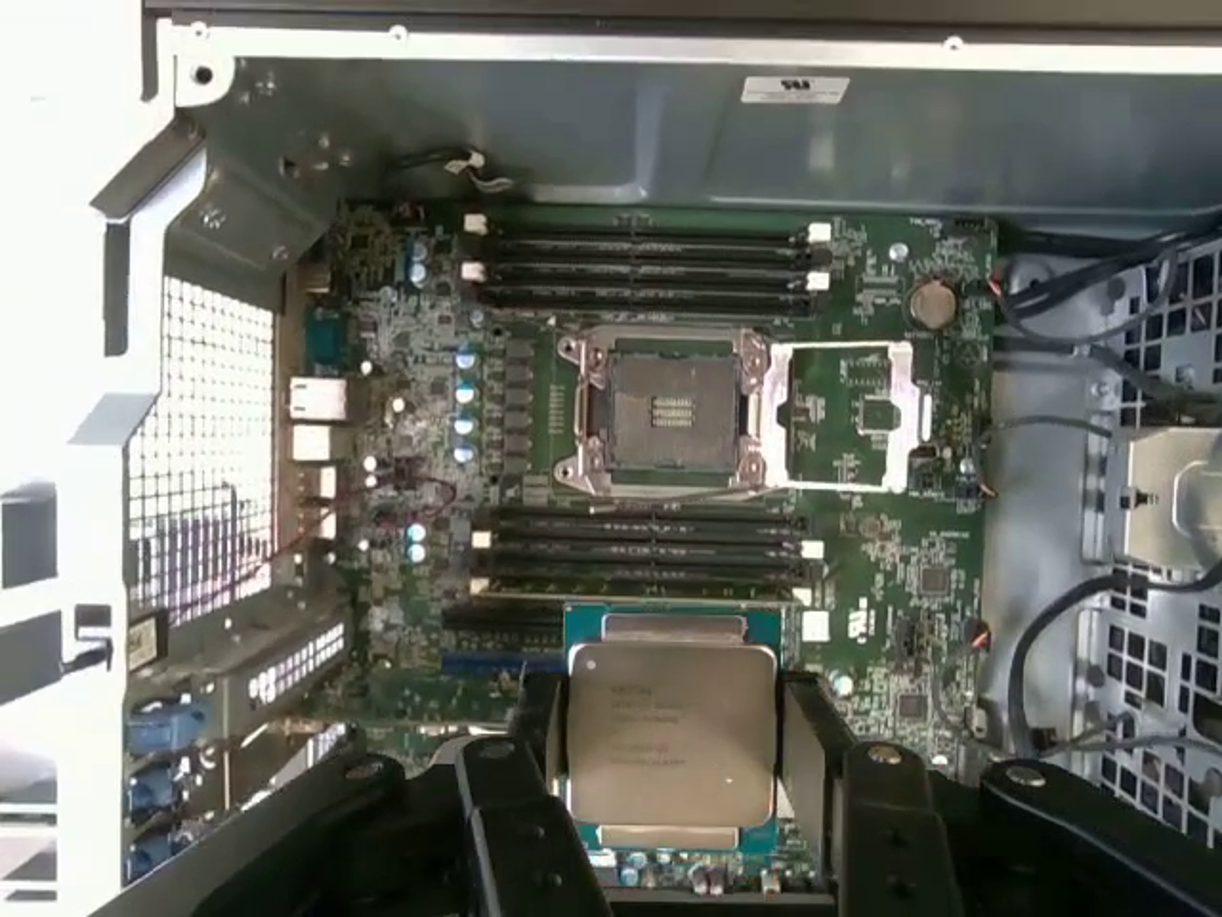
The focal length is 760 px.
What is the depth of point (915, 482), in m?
0.339
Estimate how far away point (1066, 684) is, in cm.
36.0
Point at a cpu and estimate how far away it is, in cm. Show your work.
Position in the image: (673, 734)
Endpoints: (669, 850), (672, 615)
Size in the image = sqrt((672 - 669)^2 + (850 - 615)^2) = 235 px
True size: about 4.9 cm
Depth = focal length * true size / size in the image = 760 * 4.9 / 235 = 15.8 cm
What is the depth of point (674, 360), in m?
0.335
